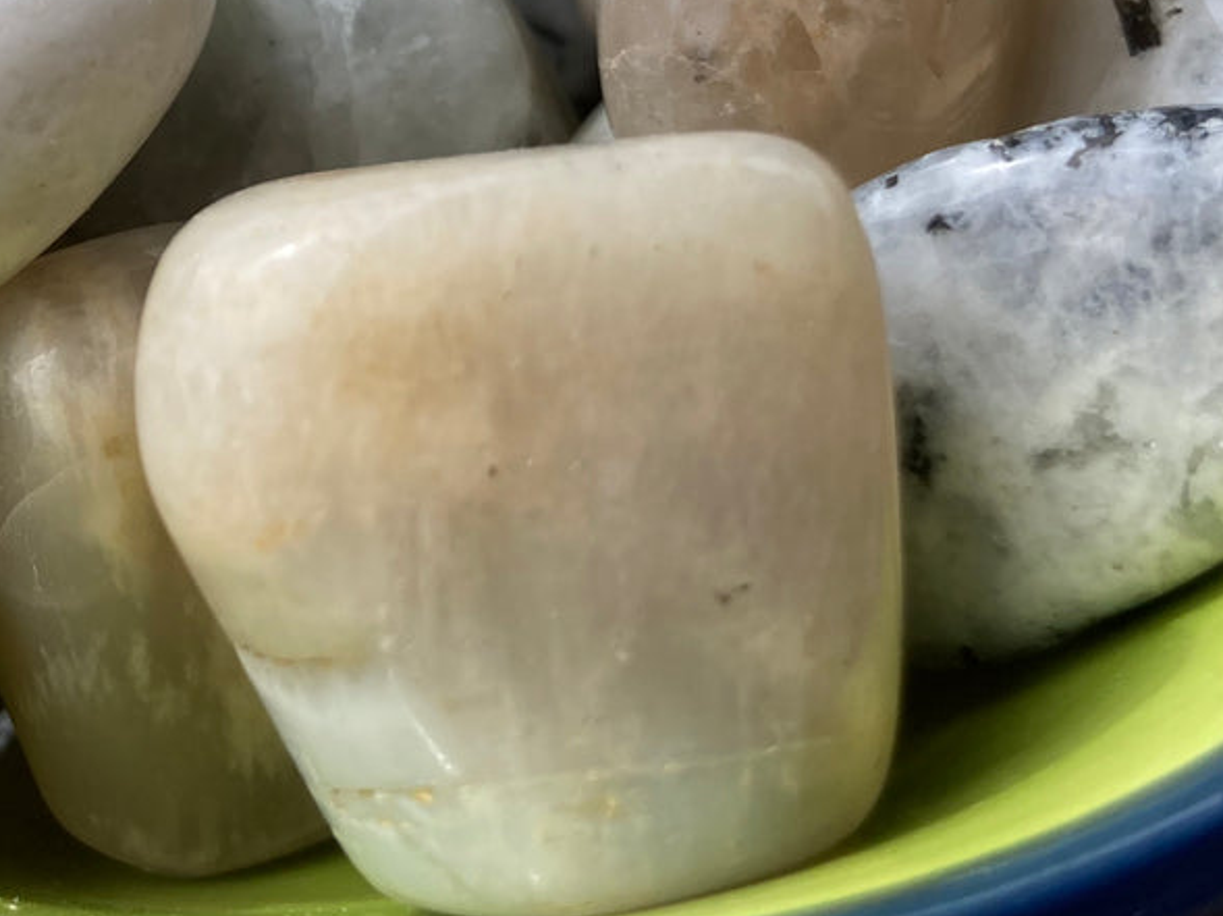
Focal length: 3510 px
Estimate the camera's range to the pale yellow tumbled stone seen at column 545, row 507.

10.7 centimetres.

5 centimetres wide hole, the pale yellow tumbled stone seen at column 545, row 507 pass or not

Yep.

